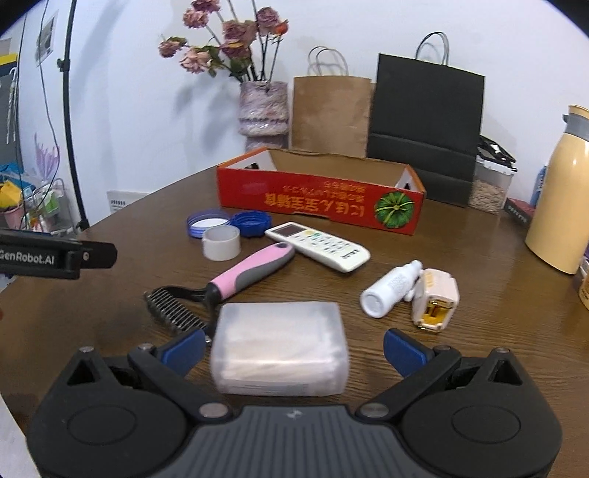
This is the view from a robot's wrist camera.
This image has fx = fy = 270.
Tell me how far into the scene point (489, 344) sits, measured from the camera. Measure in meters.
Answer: about 0.205 meters
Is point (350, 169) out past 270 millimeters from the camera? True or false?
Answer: true
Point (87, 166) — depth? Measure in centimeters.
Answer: about 104.9 centimeters
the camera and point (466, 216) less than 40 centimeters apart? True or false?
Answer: false
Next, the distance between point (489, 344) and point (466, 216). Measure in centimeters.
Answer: about 38.2 centimeters
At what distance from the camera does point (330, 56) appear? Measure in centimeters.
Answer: about 55.3 centimeters
